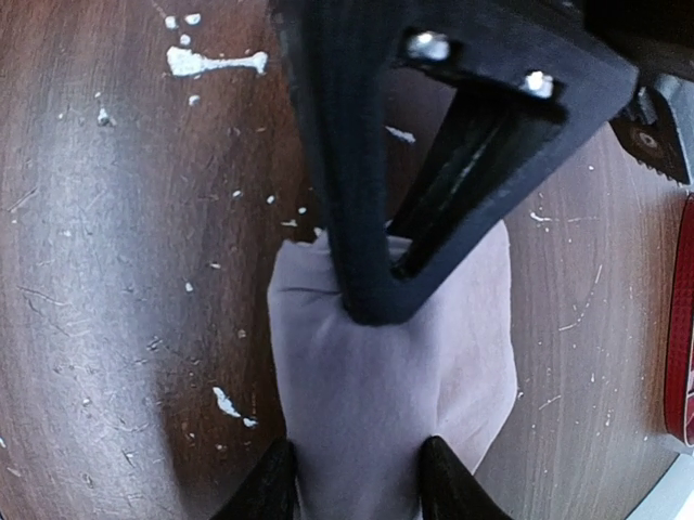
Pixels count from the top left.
The z-distance from the camera to the underwear @ (389, 380) is 3.4 inches.
The photo places the point at (131, 352) at a depth of 3.5 inches.
The distance from the camera to the point at (145, 165) is 3.6 inches.
Along the camera's viewing axis, the point at (156, 481) is 3.5 inches out.
By my estimate, the point at (651, 378) is 8.4 inches from the camera.
Measured point to point, the underwear @ (389, 380) and the point at (651, 378) are 10.5 inches apart.
